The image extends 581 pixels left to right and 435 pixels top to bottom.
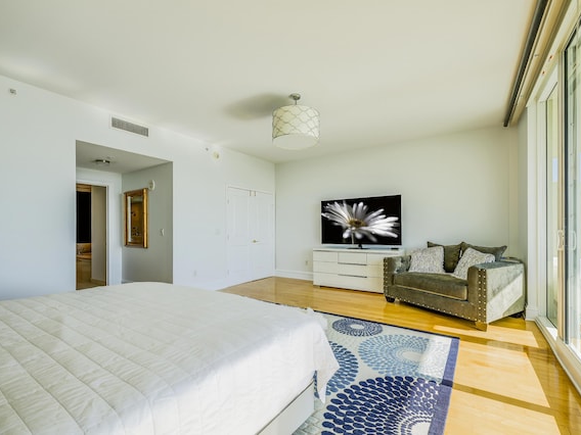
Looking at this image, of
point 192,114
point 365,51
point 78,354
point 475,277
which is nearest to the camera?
point 78,354

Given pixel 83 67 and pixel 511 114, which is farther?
pixel 511 114

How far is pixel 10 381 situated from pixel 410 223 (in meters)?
4.82

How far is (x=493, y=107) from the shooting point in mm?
3387

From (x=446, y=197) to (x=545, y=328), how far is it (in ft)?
7.32

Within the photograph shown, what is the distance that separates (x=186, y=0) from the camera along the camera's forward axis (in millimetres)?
1908

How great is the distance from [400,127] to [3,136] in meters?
4.70

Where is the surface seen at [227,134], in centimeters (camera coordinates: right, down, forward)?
(-99, -133, 453)

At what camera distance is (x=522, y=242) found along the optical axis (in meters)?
3.47

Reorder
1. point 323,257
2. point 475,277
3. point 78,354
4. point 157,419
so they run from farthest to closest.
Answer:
point 323,257, point 475,277, point 78,354, point 157,419

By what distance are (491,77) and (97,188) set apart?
6.73m

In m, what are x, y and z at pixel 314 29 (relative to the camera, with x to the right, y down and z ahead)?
(0.19, -1.44, 2.12)

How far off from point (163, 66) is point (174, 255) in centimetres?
274

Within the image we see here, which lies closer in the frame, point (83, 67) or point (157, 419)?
point (157, 419)

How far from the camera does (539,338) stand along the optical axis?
266 cm

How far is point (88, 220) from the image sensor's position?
7.40 metres

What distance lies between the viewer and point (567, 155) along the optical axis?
2167 mm

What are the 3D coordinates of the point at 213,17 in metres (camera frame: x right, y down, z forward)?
(-0.55, -1.45, 2.06)

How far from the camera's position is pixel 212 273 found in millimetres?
4998

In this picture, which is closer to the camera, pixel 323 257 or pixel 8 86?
pixel 8 86

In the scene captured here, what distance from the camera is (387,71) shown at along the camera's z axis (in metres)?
2.66

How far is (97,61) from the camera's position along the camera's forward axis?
2.64 m

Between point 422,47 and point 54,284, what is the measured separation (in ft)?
14.5
